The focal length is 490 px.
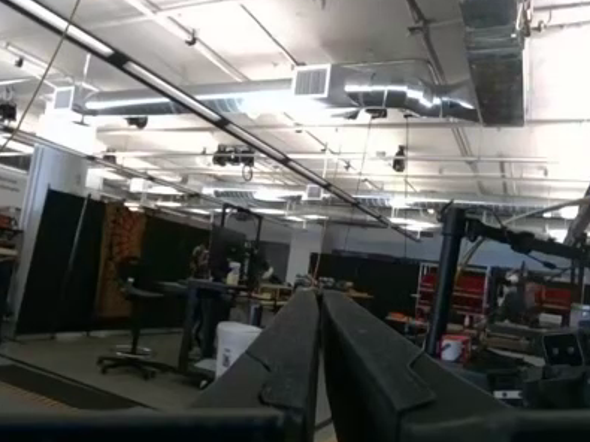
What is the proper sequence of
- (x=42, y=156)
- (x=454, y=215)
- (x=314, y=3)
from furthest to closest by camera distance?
(x=42, y=156) > (x=314, y=3) > (x=454, y=215)

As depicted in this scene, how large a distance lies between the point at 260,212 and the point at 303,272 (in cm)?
84.1

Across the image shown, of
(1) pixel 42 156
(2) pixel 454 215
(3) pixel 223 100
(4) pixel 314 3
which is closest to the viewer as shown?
(2) pixel 454 215

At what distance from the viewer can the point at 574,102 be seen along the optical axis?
13.252ft

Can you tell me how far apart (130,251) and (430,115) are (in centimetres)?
331.5

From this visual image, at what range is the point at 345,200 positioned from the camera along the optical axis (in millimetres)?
5484

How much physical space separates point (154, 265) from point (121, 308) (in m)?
0.623

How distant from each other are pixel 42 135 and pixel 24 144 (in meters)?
0.234

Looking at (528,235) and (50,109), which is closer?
(528,235)

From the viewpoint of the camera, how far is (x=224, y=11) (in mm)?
3610

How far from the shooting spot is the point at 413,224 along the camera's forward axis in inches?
219.08

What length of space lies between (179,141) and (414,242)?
2.926 m

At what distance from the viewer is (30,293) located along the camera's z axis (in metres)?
4.743

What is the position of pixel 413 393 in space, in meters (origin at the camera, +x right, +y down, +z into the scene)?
(0.015, 0.022, 0.063)

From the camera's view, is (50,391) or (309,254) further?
(309,254)

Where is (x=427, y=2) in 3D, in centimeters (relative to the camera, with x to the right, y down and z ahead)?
(88.6, -146.2, 327.8)

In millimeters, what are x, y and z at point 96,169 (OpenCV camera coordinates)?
(-2278, -588, 5459)

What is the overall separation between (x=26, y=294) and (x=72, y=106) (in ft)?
6.370

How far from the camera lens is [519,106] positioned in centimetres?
359.9

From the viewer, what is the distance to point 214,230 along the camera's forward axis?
5124mm

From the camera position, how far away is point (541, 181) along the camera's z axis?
5.481 metres

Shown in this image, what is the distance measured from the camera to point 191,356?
4.692m
